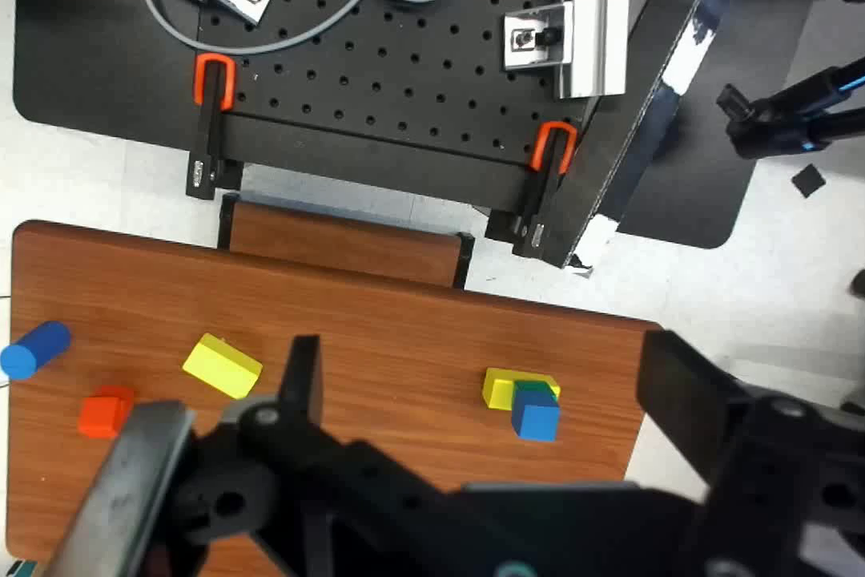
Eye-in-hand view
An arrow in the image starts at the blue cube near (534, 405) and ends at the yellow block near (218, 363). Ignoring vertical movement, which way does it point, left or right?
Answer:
left
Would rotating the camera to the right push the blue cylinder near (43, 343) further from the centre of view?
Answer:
yes
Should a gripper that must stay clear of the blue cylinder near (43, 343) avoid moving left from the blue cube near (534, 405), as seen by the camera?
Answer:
yes
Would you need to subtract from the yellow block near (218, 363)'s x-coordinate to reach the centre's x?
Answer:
no
